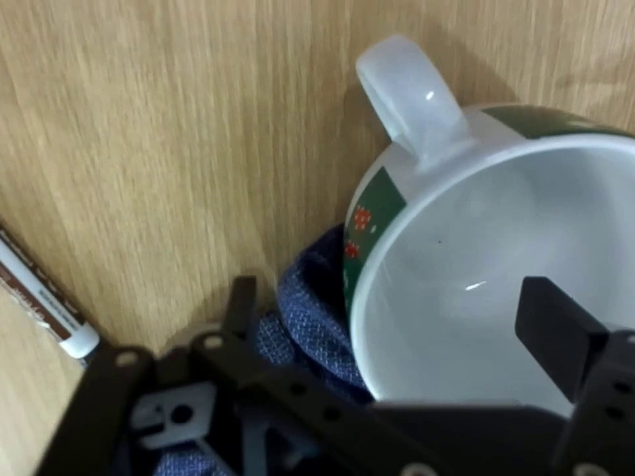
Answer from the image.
Question: what is distance of the marker near (20, 281) to the camera
Use cm. No need to be exact.
Answer: 22 centimeters

Question: which is nearer, the spot at (354, 318) or the spot at (442, 274)
Answer: the spot at (354, 318)

Question: Measure the marker near (20, 281) to the cup near (519, 218), straight line. Use cm. No need to be exact.
Answer: 23 centimeters

Question: For my depth test, please say which of the tabletop near (165, 133) and the spot at (183, 398) is the farther object.
Answer: the tabletop near (165, 133)

Question: Next: the cup near (519, 218) or the spot at (426, 129), which is closer to the camera?
Answer: the spot at (426, 129)

Question: From the camera's viewpoint, is the spot at (415, 271) closer in than the spot at (241, 453)? True or false?
Answer: false

Question: how far is it the tabletop near (165, 133) to the spot at (442, 274)
Use cm. No need to be exact.
Answer: 14 centimeters

Question: How far from the camera would you say the spot at (17, 326) is? Use cm. No need to be exact.
Answer: 25 centimeters

